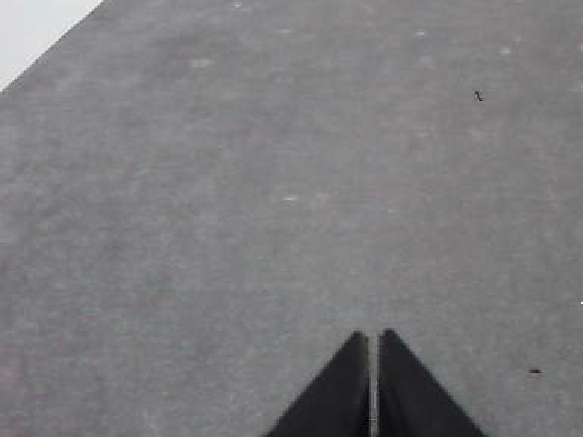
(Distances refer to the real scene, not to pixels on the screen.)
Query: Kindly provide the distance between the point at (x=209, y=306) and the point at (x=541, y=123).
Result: 9.5 inches
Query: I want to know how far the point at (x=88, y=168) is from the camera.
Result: 16.5 inches
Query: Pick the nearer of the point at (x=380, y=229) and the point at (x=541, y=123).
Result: the point at (x=380, y=229)
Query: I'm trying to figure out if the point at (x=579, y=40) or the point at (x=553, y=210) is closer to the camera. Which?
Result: the point at (x=553, y=210)
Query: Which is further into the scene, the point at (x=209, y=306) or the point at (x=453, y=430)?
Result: the point at (x=209, y=306)
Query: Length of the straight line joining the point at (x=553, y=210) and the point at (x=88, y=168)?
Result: 10.4 inches
